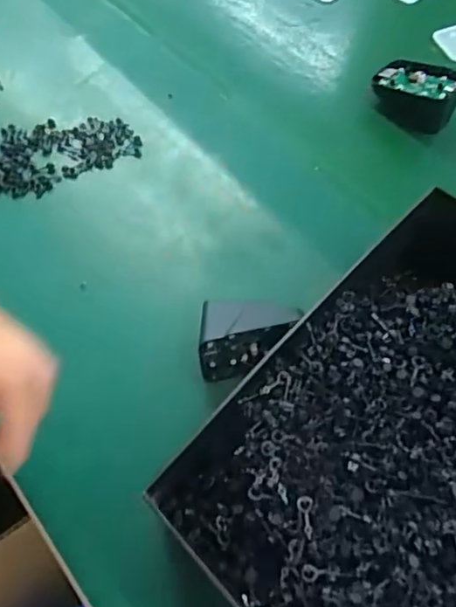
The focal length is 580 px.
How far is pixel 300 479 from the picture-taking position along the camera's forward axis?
265 mm

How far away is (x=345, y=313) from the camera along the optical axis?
302mm

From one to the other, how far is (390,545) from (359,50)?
0.499 meters

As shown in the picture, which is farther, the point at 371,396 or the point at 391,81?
the point at 391,81

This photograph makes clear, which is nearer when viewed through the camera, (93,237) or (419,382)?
(419,382)

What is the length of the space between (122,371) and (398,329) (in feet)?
0.572

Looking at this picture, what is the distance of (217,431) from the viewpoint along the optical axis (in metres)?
0.278

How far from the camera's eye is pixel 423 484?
0.252 meters

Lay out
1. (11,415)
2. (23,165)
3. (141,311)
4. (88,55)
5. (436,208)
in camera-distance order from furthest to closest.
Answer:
(88,55), (23,165), (141,311), (436,208), (11,415)

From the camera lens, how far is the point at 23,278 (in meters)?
0.395

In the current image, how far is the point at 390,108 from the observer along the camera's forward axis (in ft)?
1.534

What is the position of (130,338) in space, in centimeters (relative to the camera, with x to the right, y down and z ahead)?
(-6.5, 2.3, 38.2)

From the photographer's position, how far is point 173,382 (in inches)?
14.45

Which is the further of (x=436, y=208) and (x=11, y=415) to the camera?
(x=436, y=208)

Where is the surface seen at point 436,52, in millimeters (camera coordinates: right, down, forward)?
(189, -228, 519)

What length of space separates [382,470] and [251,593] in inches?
3.16

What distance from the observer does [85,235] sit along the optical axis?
0.416 meters

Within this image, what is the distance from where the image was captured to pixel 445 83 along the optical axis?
0.444 metres

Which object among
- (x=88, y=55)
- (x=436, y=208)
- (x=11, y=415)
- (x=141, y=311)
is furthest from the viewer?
(x=88, y=55)

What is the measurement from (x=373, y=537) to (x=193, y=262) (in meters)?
0.219

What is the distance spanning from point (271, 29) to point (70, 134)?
0.277 meters

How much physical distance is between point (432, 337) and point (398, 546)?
0.104 m

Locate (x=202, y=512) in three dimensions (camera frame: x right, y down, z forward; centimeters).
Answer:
(-1.3, 10.0, 28.4)
